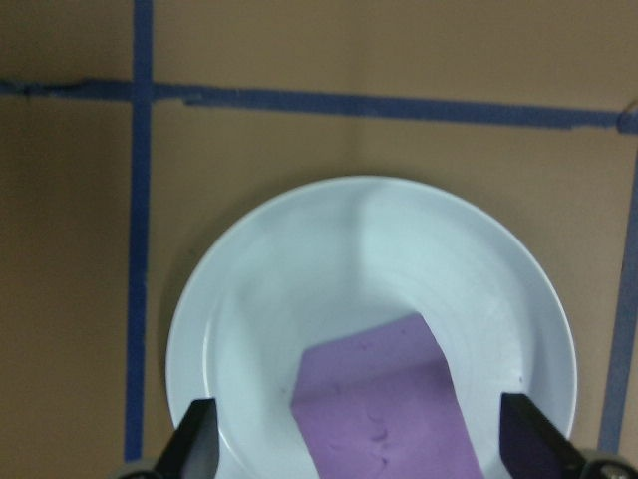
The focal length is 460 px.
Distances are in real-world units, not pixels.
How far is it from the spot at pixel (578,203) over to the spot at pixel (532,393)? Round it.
9cm
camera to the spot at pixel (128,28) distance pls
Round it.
22cm
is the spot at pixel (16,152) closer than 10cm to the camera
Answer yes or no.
no
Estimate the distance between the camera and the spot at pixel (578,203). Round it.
21cm
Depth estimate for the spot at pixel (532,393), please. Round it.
22cm
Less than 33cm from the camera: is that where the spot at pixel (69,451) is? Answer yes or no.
yes
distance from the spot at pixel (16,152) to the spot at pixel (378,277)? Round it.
19cm
